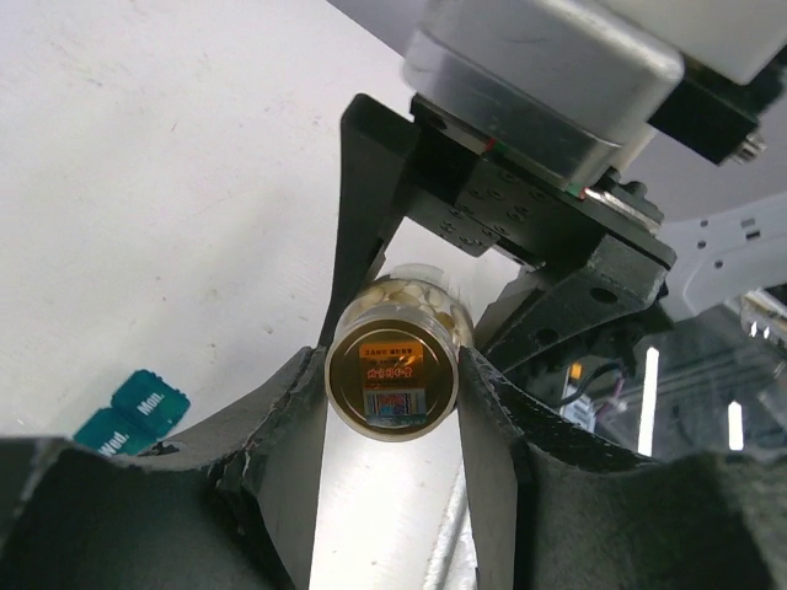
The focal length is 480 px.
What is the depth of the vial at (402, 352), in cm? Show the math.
Physical size ≈ 3.6 cm
Edges: (335, 334), (456, 367)
Size in pixels = √((456 - 335)² + (367 - 334)²) = 125 px
Distance from the camera = focal length × physical size / size in pixels = 480 × 3.6 / 125 = 13.8 cm
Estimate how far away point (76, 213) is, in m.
0.339
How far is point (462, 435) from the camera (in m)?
0.138
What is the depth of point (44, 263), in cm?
31.6
